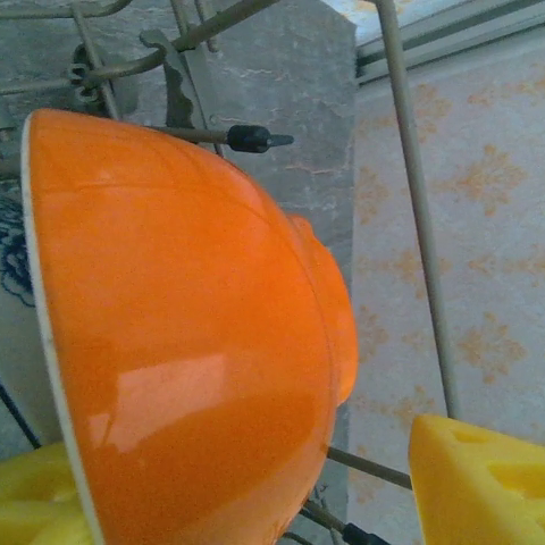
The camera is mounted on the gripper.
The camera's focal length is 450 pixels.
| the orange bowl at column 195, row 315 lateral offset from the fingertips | left: 1.4 centimetres |
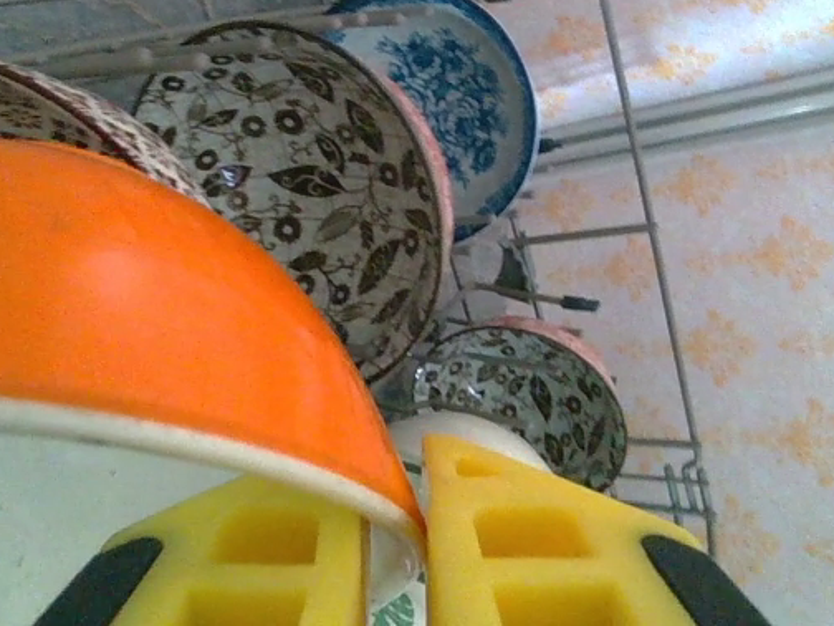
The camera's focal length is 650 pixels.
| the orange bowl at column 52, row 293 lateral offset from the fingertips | left: 3.0 centimetres |
